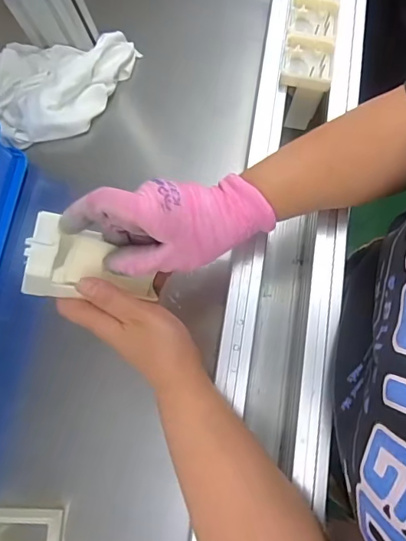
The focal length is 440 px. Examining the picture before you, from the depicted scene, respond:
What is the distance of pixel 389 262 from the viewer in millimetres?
296

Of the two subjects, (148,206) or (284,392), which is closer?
(148,206)

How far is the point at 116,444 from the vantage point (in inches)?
23.10

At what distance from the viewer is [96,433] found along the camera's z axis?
58.4 cm

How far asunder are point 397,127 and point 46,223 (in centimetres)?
27.8

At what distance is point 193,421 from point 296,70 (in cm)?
35.8

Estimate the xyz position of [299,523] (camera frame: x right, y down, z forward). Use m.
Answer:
(0.065, 0.167, 0.307)

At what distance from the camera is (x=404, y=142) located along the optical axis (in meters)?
0.331

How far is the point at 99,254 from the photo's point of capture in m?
0.343

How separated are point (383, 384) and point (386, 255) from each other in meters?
0.097

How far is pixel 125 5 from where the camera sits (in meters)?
0.789

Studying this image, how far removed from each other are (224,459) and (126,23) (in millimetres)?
785

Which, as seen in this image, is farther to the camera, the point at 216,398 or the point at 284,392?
the point at 284,392

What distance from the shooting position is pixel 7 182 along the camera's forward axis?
1.869 ft

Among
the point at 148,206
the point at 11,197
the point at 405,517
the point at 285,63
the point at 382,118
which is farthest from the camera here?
the point at 11,197

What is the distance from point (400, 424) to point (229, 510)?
0.132 meters

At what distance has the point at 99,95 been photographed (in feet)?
1.934

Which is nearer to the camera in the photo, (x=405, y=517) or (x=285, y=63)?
(x=405, y=517)

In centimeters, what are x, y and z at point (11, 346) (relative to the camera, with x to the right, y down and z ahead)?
(-23.4, 9.0, 57.7)

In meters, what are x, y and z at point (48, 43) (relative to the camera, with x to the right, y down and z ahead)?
(-0.212, -0.315, 0.600)

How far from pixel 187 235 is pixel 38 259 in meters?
0.105

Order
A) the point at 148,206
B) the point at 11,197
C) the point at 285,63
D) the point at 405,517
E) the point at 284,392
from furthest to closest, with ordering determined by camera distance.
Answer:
the point at 11,197
the point at 284,392
the point at 285,63
the point at 148,206
the point at 405,517

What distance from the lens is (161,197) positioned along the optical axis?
1.023 feet
